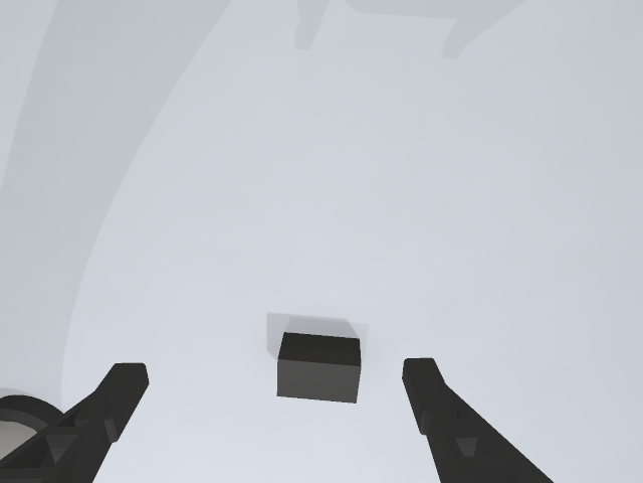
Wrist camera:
<question>Which is the far one, the point at (315, 435) or the block at (318, 367)?</question>
<answer>point at (315, 435)</answer>
<question>How distant is the point at (210, 196) from the block at (318, 367), in cm? A rough figure will do. Leave out the unit.</question>
<answer>16</answer>
<question>Estimate the camera's range to the point at (3, 196). I need it in cm. A rough figure will do. Leave out the unit.</question>
<answer>28</answer>
<question>Depth estimate for the point at (590, 403), please. I need it in cm. A rough figure will do. Leave out the unit.</question>
<answer>33</answer>
